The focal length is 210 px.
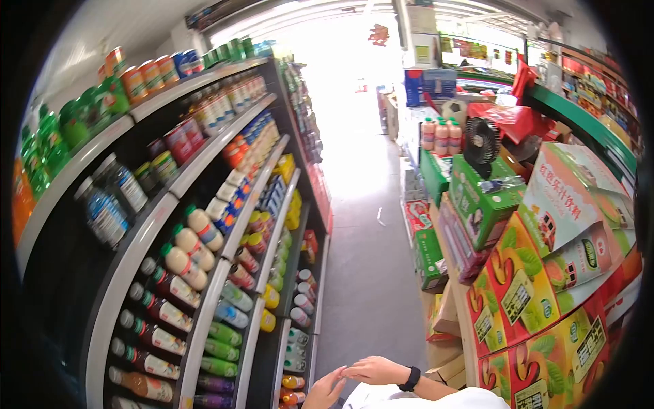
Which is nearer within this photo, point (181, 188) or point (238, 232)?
point (181, 188)

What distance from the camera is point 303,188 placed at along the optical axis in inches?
56.49

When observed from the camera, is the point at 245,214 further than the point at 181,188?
Yes

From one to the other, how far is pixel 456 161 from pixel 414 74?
0.715 metres

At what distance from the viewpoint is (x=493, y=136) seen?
0.415 m

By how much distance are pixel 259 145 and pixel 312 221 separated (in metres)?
0.849

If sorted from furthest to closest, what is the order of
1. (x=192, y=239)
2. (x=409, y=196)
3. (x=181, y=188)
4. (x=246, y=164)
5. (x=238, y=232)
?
(x=409, y=196)
(x=246, y=164)
(x=238, y=232)
(x=192, y=239)
(x=181, y=188)

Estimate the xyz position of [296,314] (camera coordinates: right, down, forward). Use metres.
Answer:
(-0.208, 0.647, 1.107)

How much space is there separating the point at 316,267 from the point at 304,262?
11.3 cm

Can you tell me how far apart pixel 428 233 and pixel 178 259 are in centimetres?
140.2

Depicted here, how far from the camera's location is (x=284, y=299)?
100.8 cm

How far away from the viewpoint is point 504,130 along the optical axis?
27.44 inches

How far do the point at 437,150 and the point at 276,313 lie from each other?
115.8 centimetres

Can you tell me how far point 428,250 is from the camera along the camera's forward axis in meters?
1.235

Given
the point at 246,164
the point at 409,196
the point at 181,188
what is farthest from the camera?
the point at 409,196

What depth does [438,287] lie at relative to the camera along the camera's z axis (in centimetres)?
112.2

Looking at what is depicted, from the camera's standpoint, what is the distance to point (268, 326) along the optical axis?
2.786 feet

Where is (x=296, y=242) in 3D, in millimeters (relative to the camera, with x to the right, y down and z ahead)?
(-224, 236, 1298)

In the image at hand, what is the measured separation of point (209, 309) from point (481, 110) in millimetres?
1384

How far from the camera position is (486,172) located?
0.492 metres

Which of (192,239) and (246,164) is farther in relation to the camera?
(246,164)

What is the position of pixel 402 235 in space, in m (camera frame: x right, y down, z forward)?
(0.624, 0.275, 1.771)

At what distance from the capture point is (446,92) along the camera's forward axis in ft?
3.731
